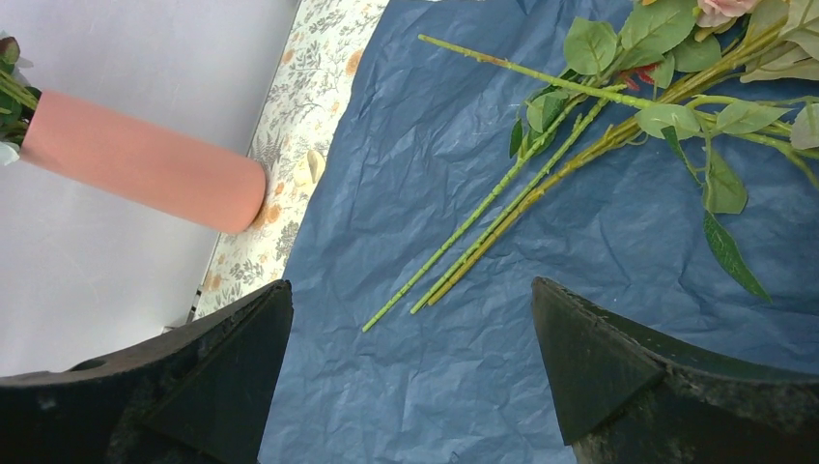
Exceeds 20 centimetres in width: the salmon-pink vase? (yes/no) No
Quick one: depth of the salmon-pink vase? A rough figure will do. 52 centimetres
